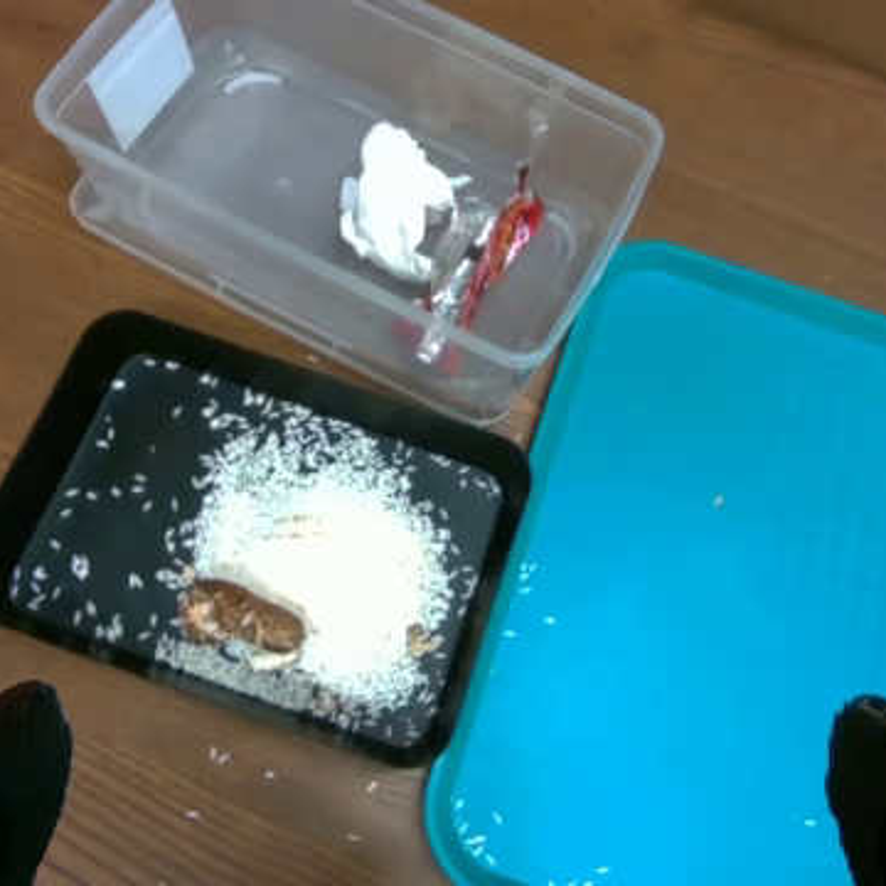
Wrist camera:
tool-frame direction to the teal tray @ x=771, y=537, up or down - Down.
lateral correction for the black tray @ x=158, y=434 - Left.
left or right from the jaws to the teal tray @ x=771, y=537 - Right.
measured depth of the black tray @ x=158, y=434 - 468 mm.
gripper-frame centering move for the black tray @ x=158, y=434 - Left: 172 mm, down: 128 mm.
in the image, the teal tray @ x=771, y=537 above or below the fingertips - Above.
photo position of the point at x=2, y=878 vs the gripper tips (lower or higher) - Lower.
